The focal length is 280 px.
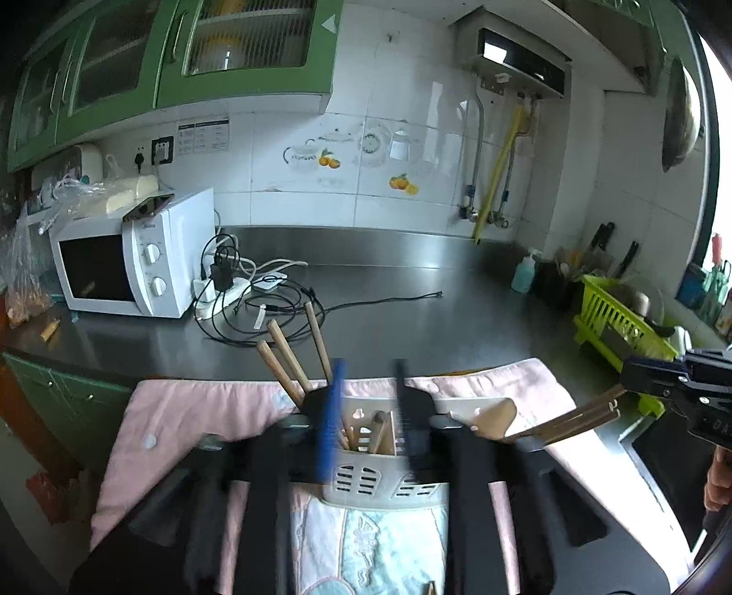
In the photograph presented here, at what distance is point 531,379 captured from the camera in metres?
0.48

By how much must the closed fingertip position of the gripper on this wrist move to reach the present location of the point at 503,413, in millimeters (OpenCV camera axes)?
(140, 87, 122)

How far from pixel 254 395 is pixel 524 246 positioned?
3.360ft

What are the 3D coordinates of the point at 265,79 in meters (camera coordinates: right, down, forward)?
(-0.190, -0.395, 0.378)

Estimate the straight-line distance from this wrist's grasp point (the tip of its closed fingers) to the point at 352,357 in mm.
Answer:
407

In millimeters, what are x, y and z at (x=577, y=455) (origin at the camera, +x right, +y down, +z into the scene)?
(343, 262, 312)

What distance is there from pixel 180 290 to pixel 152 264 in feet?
0.30

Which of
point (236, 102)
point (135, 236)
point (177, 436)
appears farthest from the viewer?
point (236, 102)

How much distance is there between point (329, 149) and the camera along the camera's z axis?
29.57 inches

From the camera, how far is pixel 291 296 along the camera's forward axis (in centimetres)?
69.2

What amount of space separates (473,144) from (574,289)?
0.60 meters

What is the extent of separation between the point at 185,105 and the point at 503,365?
86.8 centimetres

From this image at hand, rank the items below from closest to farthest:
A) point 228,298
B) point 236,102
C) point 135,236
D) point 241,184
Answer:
point 135,236 → point 236,102 → point 228,298 → point 241,184

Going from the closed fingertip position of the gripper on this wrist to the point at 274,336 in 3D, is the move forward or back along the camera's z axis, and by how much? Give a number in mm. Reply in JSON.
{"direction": "forward", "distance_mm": 52}

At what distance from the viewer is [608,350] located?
0.52 m

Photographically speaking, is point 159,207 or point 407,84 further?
point 407,84

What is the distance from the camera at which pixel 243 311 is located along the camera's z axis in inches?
23.95

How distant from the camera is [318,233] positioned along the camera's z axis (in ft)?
2.81

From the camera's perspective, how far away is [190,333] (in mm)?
510

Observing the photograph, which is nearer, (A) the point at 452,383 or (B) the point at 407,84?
(A) the point at 452,383

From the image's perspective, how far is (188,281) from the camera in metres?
0.55

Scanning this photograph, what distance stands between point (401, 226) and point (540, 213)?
529mm

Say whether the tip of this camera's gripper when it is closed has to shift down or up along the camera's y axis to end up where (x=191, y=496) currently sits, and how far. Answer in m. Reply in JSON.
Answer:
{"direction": "down", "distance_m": 0.018}

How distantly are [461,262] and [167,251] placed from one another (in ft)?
3.02

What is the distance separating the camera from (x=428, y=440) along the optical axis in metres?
0.08

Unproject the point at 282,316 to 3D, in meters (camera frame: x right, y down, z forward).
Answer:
(-0.194, 0.046, 0.615)

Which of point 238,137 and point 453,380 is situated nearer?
point 453,380
